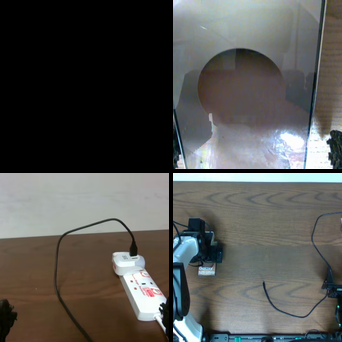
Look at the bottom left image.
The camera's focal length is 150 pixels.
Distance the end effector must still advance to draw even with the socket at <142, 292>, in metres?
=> 0.167 metres
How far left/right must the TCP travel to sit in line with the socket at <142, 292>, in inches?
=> 4.3 inches right
